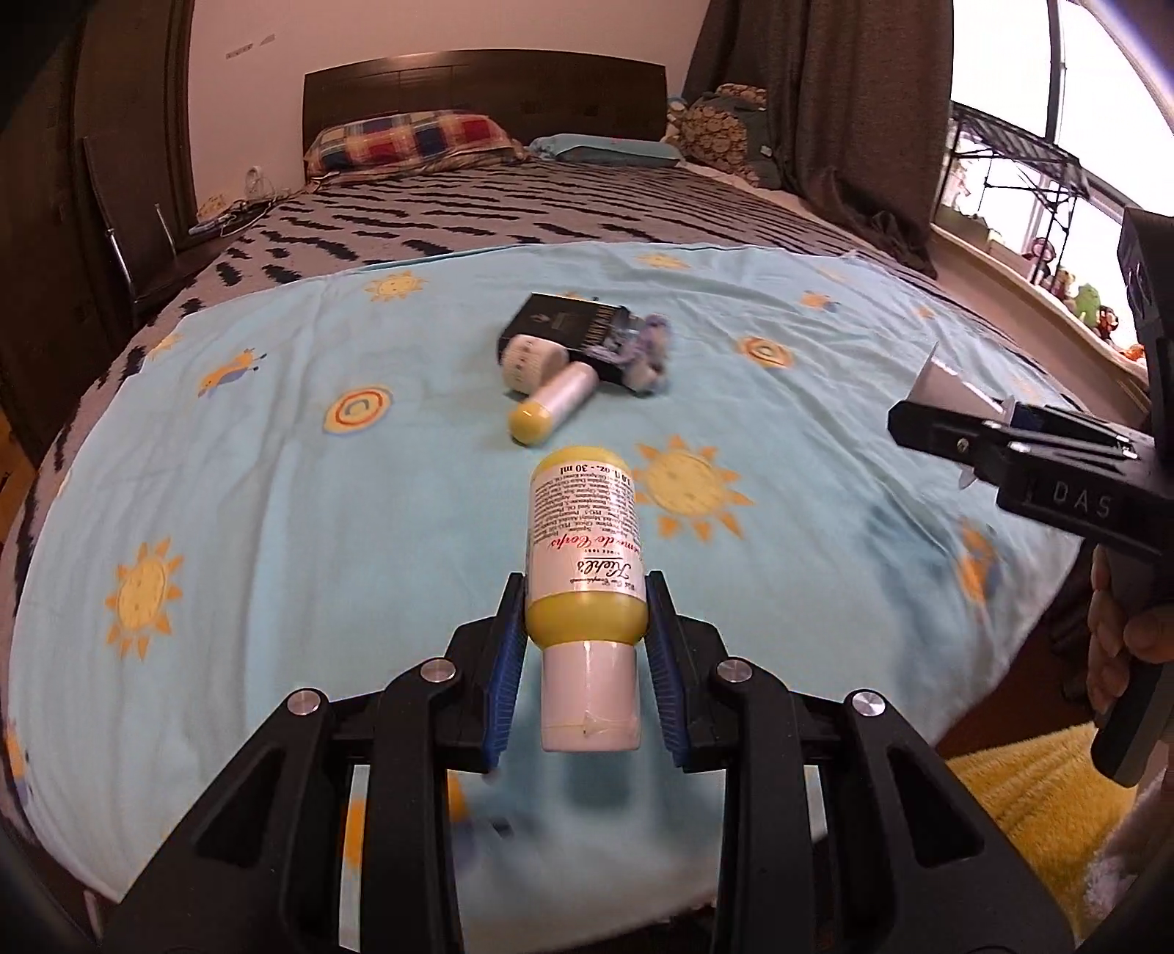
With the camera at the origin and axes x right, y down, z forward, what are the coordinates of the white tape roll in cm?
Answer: (-3.1, -6.3, 24.4)
